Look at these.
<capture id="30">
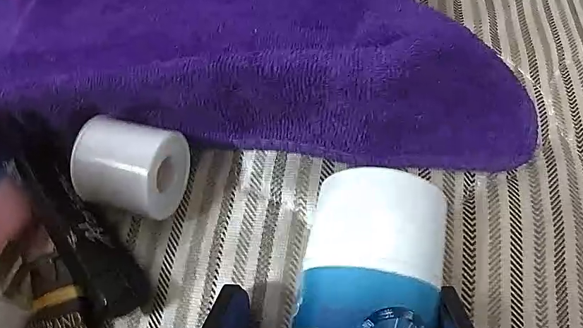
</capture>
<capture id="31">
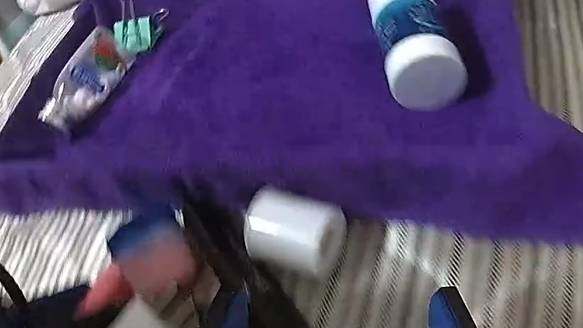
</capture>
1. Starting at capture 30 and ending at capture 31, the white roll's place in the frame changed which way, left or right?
right
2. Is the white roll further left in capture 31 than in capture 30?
no
